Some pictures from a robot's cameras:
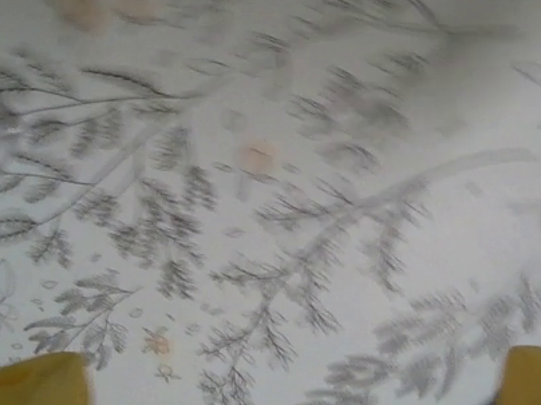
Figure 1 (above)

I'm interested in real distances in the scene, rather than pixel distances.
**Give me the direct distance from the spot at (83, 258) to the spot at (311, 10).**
approx. 12.6 centimetres

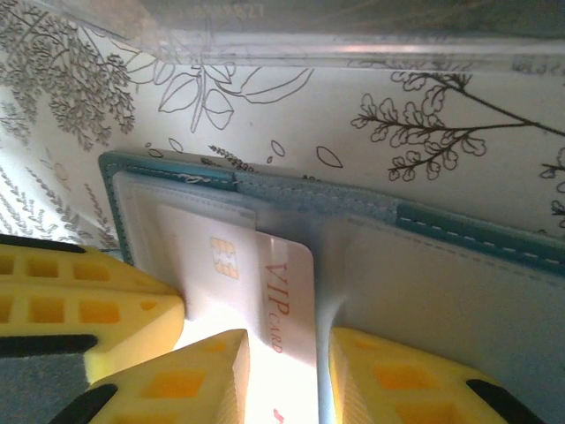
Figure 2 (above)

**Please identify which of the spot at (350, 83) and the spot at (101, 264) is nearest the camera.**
the spot at (350, 83)

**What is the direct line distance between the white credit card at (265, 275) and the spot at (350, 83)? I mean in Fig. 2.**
approx. 5.4 centimetres

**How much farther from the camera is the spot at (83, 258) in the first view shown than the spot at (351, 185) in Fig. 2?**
12.1 centimetres

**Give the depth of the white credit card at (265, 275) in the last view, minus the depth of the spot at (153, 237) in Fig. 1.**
-8.9 centimetres

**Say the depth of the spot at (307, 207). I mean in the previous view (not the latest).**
approx. 16.2 centimetres

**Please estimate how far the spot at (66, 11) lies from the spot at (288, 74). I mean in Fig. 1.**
approx. 6.7 centimetres

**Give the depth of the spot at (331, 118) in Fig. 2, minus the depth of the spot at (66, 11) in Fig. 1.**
-7.5 centimetres

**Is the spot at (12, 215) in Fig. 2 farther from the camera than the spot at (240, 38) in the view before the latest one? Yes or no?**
yes

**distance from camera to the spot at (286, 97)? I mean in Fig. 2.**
approx. 7.7 centimetres

